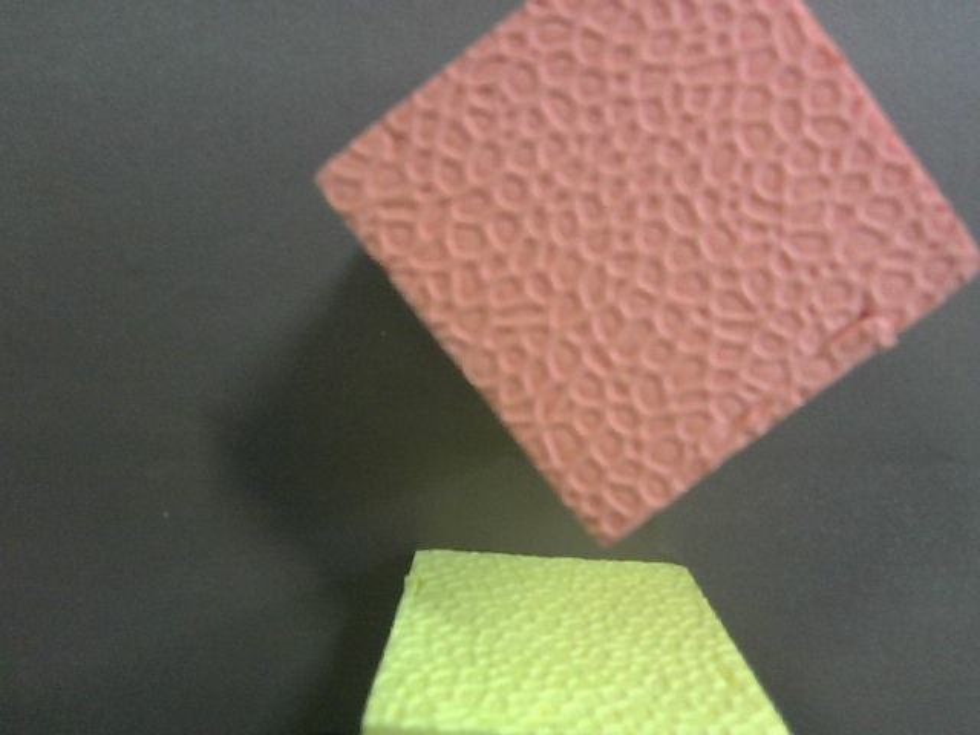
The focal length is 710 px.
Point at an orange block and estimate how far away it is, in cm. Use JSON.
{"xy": [657, 259], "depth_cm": 8.8}
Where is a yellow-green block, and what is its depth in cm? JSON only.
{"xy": [567, 653], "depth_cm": 11.9}
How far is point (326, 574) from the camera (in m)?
0.159
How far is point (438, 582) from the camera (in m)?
0.141
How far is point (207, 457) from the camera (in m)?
0.156
